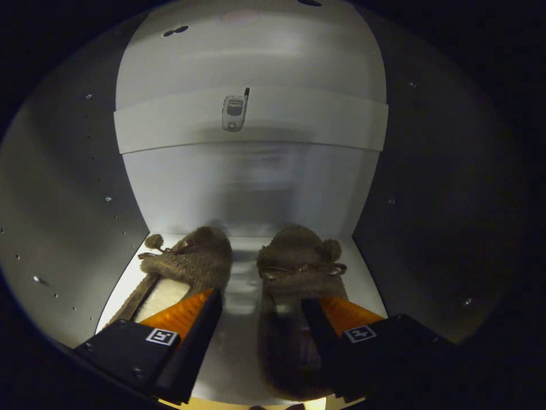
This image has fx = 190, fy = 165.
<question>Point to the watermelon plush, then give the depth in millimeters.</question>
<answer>I don't see any watermelon plush in this image.</answer>
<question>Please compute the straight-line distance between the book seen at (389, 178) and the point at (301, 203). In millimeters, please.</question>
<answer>I'd need a view that shows the book, and this one doesn't.</answer>
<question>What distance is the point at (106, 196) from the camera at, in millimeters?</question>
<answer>The camera is 165 mm from the point at (106, 196).</answer>
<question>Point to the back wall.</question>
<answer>(247, 188)</answer>
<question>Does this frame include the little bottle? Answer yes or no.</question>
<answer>No</answer>
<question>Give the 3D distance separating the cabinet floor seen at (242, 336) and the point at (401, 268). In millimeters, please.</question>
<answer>The distance is about 182 mm.</answer>
